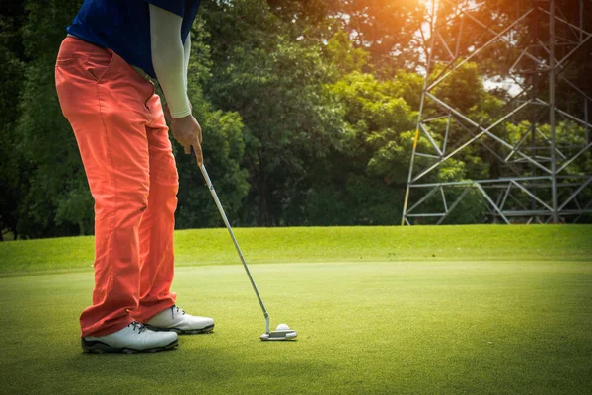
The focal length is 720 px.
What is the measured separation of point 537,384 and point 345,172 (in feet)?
85.6

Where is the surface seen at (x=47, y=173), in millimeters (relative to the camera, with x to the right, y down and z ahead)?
(-7367, -718, 21453)

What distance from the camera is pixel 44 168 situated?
842 inches

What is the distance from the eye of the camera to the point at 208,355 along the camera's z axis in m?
2.73

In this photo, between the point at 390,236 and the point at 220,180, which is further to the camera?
the point at 220,180

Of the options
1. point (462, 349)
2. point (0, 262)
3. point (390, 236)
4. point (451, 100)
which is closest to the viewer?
point (462, 349)

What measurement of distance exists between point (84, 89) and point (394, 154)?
23.2m

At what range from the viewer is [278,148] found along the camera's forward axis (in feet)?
86.1

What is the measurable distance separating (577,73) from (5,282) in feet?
66.6

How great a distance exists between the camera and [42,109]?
19.6m

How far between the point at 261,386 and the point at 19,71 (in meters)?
22.6

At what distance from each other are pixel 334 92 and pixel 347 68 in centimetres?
515

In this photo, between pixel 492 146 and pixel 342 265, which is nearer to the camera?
pixel 342 265

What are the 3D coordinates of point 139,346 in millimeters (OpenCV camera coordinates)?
(-639, 607, 2953)

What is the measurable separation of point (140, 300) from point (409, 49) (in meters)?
36.7

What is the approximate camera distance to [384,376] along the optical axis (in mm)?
2271

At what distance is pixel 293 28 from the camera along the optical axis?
27.6 m

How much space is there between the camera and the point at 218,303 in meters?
4.33

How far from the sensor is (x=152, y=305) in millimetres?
3527

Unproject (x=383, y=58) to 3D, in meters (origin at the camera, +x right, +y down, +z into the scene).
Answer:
(4.63, -7.35, 38.31)

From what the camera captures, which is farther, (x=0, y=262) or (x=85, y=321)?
(x=0, y=262)

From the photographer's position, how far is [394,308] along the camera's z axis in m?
3.85

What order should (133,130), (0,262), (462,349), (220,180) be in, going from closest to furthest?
(462,349) < (133,130) < (0,262) < (220,180)
